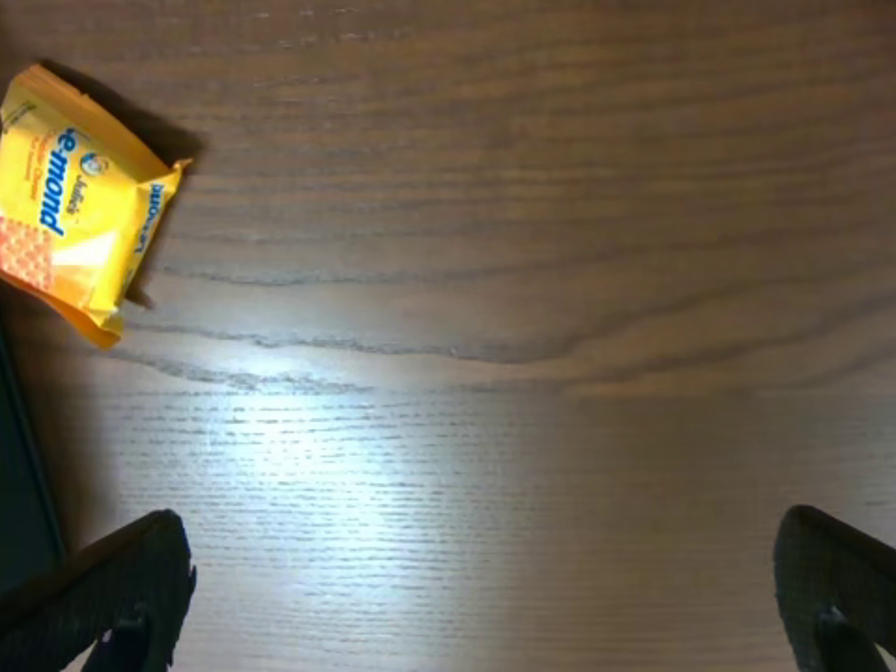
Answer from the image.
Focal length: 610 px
(1) Along the approach axis only, how far from the fingertips to the crinkled yellow snack packet? Answer in metres. A rough figure will do.
Solution: approximately 0.13 m
(2) Check whether the crinkled yellow snack packet lies right of the TCP.
Solution: no
(3) How far do you have to raise or lower the gripper, in its own frame, to point straight at the crinkled yellow snack packet? Answer in metres. A rough figure will do.
Solution: up 0.03 m
